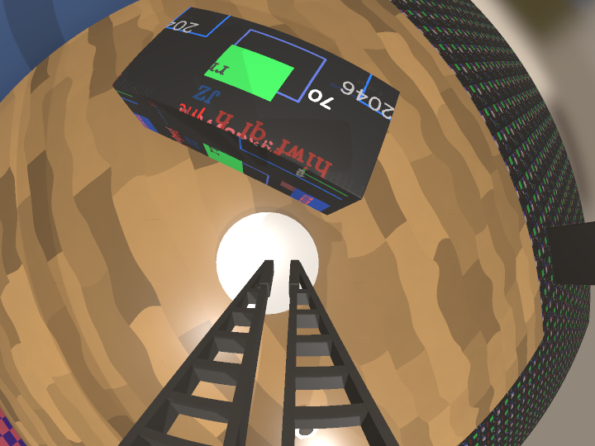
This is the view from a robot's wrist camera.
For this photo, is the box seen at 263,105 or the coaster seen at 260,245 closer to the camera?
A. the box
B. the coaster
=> A
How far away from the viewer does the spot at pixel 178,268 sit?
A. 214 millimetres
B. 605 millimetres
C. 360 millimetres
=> A
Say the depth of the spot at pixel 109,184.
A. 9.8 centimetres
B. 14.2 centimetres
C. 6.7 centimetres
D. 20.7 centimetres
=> D
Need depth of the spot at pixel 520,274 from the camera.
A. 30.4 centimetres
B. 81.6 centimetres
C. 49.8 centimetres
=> A
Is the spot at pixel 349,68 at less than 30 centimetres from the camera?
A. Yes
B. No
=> A
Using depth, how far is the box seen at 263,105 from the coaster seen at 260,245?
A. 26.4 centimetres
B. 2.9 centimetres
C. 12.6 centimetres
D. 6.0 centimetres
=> C
